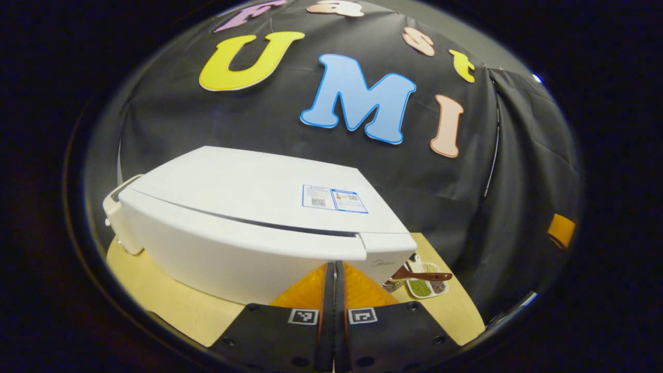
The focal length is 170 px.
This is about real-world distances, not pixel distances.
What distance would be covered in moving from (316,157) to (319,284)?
0.453 metres

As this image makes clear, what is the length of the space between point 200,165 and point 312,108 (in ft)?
1.189

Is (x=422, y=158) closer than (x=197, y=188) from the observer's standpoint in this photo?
No

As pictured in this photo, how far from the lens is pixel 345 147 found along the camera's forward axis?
51.2 centimetres

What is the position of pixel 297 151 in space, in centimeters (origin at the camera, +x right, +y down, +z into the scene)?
(-10.9, -13.8, 48.7)

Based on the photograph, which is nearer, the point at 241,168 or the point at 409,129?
the point at 241,168

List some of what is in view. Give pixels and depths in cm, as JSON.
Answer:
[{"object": "white microwave", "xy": [248, 217], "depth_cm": 15.0}, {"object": "brown handle", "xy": [422, 276], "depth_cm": 25.9}]

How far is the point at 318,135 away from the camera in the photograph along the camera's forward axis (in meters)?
0.482

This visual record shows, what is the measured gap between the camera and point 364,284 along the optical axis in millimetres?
98

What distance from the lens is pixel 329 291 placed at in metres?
0.088

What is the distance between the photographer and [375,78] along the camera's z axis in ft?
1.384

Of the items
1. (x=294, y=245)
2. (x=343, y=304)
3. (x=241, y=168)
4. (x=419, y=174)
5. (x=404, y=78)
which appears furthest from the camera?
(x=419, y=174)

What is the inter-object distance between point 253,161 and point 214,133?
0.275m

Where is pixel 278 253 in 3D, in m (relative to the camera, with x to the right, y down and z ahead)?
(-0.048, 0.063, 0.132)

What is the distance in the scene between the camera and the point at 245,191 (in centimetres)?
19.1

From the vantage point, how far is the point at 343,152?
51.8cm

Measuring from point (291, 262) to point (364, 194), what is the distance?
0.174 meters

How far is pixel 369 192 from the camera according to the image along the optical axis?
28.2 cm
